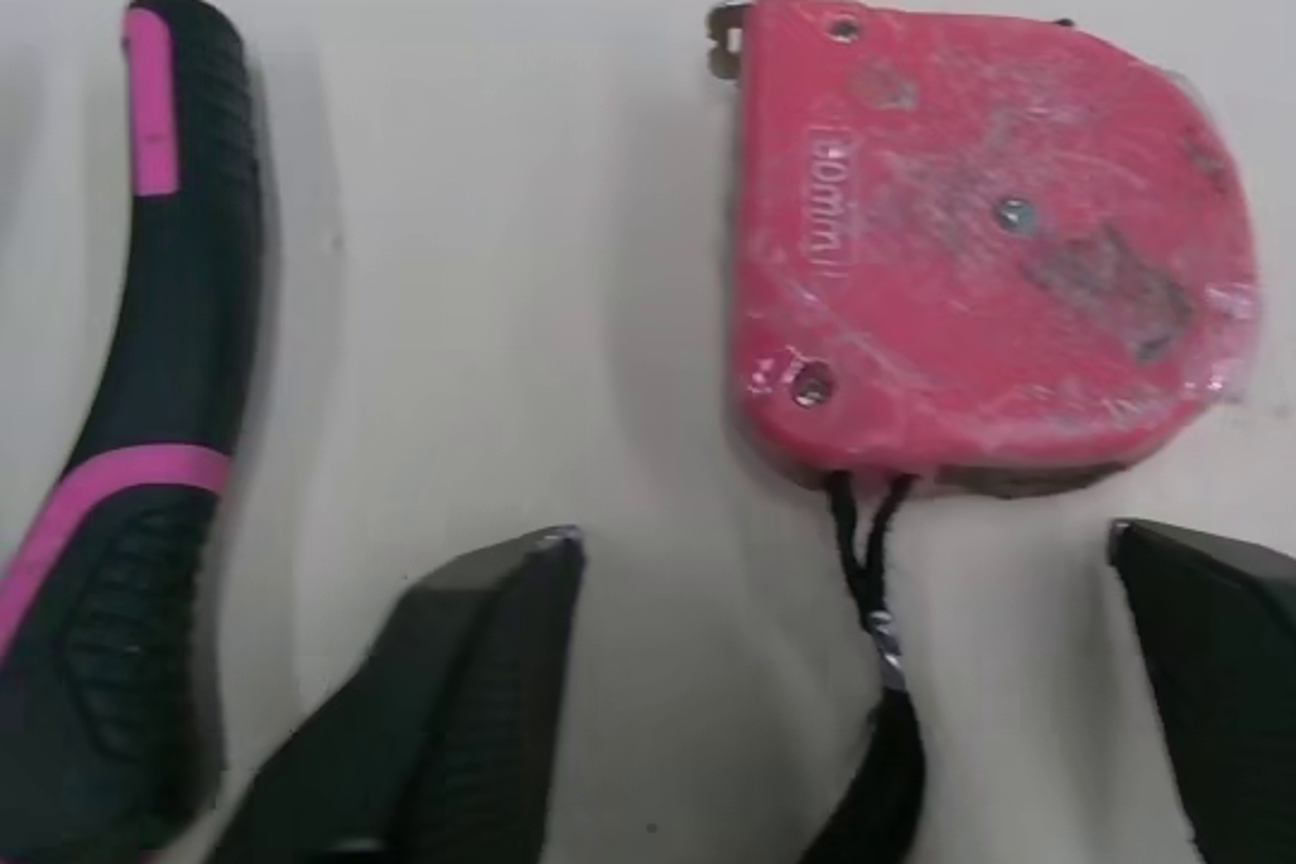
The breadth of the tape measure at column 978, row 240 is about 6.1 centimetres.
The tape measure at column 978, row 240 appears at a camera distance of 10.5 centimetres.
